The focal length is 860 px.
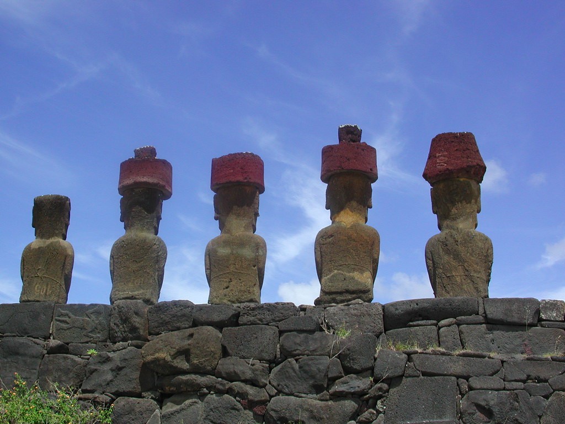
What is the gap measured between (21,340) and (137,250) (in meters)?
1.55

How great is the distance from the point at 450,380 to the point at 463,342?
439 millimetres

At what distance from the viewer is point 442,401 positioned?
795 cm

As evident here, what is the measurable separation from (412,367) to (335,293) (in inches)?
45.1

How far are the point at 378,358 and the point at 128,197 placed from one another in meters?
3.51

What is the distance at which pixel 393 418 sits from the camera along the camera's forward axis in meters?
7.96

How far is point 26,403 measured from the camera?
8.67 metres

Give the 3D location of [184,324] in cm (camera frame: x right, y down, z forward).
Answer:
(-102, 116, 886)

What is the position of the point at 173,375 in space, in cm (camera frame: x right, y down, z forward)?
(-110, 166, 870)

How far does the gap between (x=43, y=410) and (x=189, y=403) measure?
146 cm

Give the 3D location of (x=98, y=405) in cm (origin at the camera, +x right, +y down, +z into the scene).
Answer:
(-187, 196, 873)

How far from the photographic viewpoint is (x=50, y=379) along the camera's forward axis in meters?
8.98

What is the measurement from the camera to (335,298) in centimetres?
880

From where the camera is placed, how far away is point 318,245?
915 cm

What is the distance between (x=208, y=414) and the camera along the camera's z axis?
8.42 meters

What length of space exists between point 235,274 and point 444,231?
227 centimetres

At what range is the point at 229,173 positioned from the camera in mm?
9648

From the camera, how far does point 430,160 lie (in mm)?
9375
